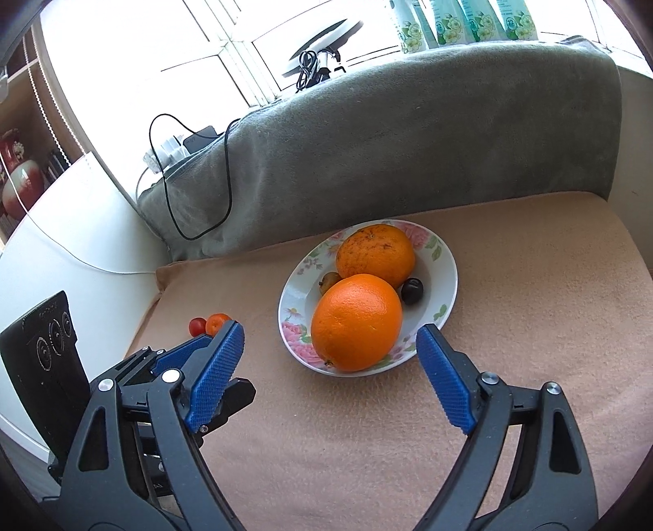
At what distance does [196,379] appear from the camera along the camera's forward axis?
6.8 centimetres

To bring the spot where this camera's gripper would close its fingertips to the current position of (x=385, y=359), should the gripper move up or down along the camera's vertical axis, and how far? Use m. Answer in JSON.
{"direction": "down", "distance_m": 0.040}

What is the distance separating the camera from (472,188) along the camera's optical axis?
240mm

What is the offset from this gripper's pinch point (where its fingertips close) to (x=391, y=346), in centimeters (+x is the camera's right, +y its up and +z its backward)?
(4.3, -2.6, -3.7)

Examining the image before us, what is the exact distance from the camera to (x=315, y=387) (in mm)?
211

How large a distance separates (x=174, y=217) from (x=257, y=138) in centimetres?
25.3

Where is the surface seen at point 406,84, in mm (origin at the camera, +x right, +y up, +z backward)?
(70, 155, -178)

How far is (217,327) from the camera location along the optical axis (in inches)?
11.46

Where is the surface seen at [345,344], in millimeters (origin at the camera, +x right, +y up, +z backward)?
(11, -56, -155)

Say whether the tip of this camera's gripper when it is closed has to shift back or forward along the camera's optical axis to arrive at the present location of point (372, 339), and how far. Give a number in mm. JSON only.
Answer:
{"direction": "forward", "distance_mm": 25}

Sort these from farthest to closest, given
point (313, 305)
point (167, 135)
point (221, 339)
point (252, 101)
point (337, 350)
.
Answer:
point (252, 101)
point (167, 135)
point (313, 305)
point (337, 350)
point (221, 339)

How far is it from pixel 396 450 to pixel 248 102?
3.812 feet

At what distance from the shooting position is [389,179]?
255mm

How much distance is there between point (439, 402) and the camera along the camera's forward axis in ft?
0.50

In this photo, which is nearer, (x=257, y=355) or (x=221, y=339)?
(x=221, y=339)

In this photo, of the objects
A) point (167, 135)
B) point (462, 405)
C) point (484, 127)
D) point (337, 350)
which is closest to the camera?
point (462, 405)

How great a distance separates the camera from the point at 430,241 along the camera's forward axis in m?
0.23

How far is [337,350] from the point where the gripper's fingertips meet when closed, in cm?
3.7

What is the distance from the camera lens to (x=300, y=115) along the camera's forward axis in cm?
22.6

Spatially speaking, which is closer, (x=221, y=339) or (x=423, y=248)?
(x=221, y=339)

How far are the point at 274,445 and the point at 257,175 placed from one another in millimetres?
295

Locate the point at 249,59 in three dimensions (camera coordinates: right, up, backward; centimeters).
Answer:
(-32.8, 83.0, -77.0)

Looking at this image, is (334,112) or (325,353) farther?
(334,112)

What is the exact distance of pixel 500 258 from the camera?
0.20 metres

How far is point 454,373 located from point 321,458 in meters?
0.15

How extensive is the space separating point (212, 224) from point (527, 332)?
17.27 inches

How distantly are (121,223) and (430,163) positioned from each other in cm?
60.4
